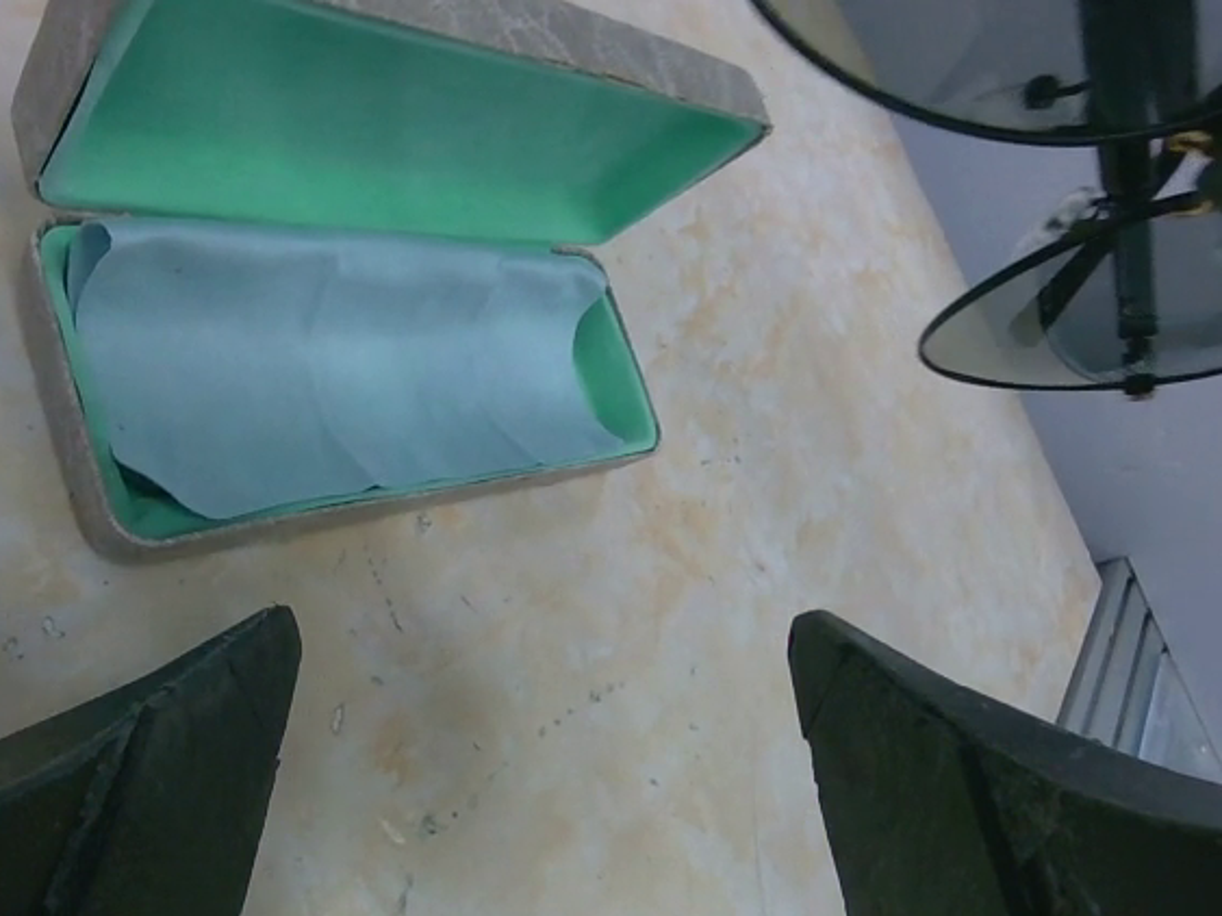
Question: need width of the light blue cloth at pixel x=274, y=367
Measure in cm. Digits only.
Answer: 5.7

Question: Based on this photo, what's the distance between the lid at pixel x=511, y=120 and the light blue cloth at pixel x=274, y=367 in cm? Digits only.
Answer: 7.3

